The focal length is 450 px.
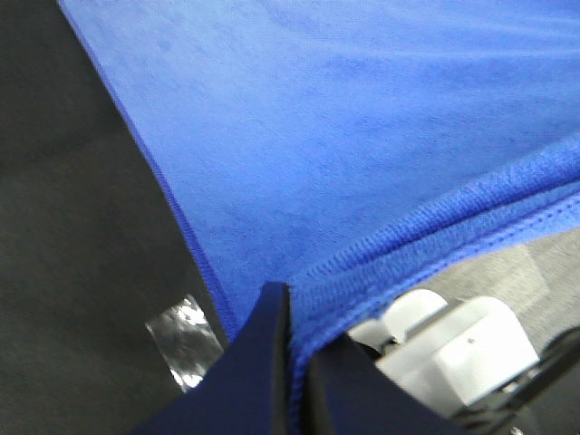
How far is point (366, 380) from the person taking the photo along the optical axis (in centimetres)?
7.4

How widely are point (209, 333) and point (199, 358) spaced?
2.2 centimetres

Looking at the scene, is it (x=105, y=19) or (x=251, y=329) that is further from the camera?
(x=105, y=19)

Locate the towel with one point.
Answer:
[362, 136]

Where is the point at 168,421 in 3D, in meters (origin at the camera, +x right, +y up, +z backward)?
(-0.016, -0.030, -0.061)

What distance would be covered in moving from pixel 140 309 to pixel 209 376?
1.104ft

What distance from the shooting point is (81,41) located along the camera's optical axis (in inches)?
16.12

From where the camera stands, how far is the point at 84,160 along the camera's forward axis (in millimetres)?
393

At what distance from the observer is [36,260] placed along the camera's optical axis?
0.371 m

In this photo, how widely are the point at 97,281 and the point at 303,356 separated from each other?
341 millimetres

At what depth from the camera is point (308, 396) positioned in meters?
0.075

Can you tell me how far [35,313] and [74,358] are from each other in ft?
0.158

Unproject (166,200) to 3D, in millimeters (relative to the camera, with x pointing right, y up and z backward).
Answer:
(-110, -3, -404)

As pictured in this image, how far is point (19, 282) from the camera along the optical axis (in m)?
0.366

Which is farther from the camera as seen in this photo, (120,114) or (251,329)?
(120,114)

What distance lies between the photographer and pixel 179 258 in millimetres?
399

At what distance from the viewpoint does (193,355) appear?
389 mm

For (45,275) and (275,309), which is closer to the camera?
(275,309)
